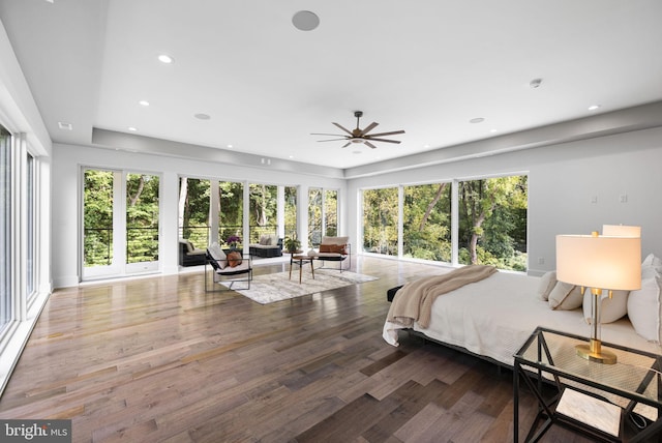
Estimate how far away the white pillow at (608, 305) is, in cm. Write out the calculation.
Edge pixels: (582, 305), (627, 305)
Physical size ≈ 31.2 cm
Size in the image = 627 - 582 = 45 px
Focal length ≈ 290 px
Distance from the camera = focal length · physical size / size in the image = 290 · 31.2 / 45 = 201.1 cm
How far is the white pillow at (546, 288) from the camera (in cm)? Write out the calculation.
Edge pixels: (554, 271), (541, 299)
Physical size ≈ 28.2 cm
Size in the image = √((554 - 541)² + (299 - 271)²) = 31 px
Distance from the camera = focal length · physical size / size in the image = 290 · 28.2 / 31 = 263.8 cm
